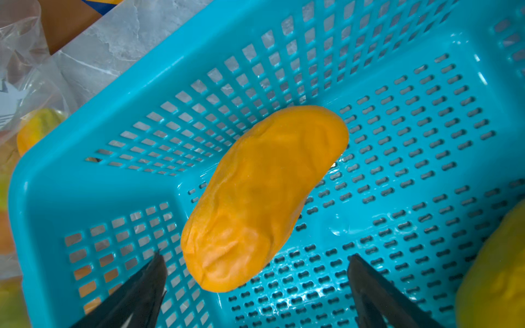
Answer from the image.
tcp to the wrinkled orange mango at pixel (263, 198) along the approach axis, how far approximately 3.3 centimetres
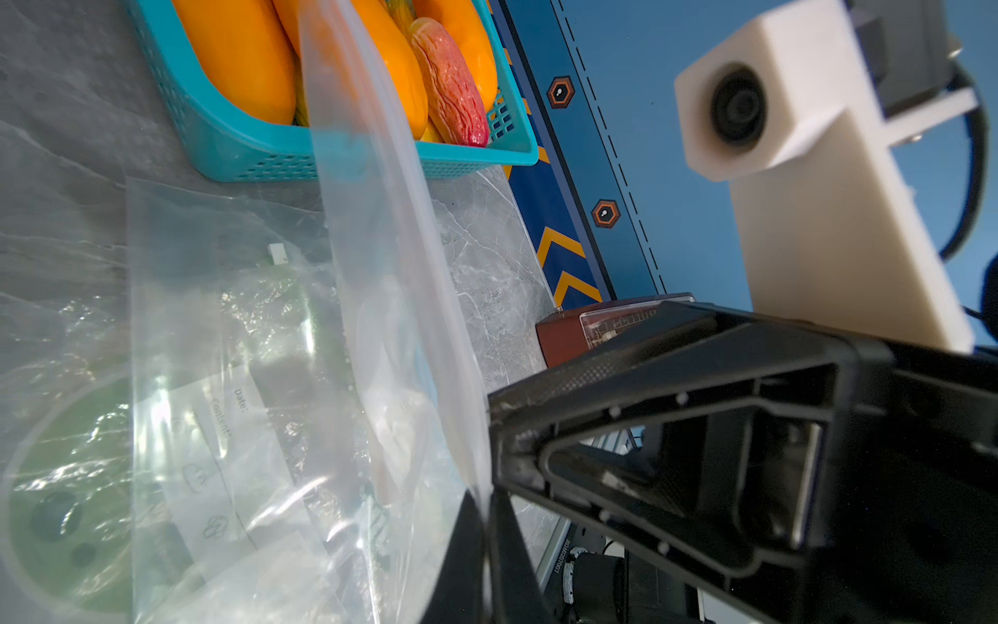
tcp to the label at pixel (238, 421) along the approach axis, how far approximately 9.6 centimetres
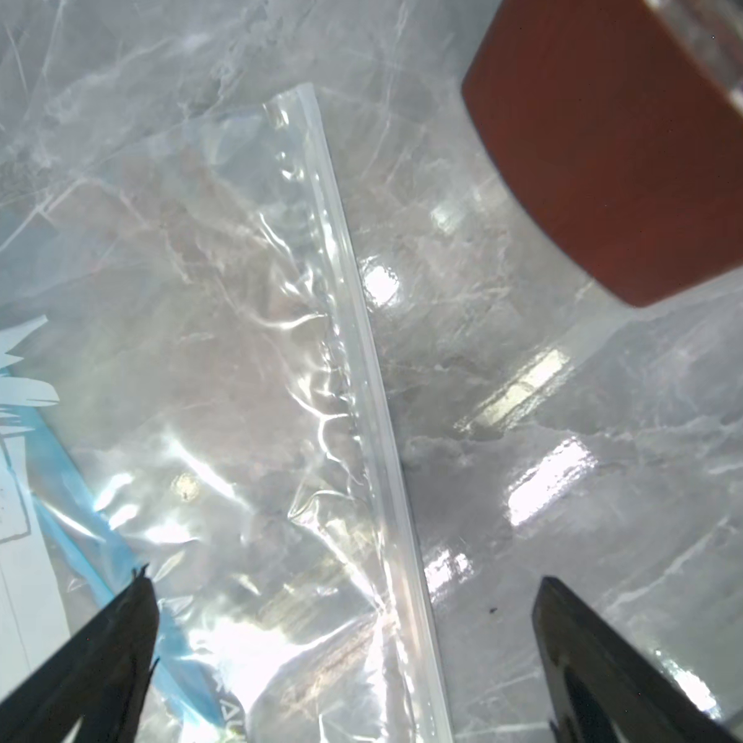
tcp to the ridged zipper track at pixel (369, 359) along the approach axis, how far approximately 7.4 centimetres
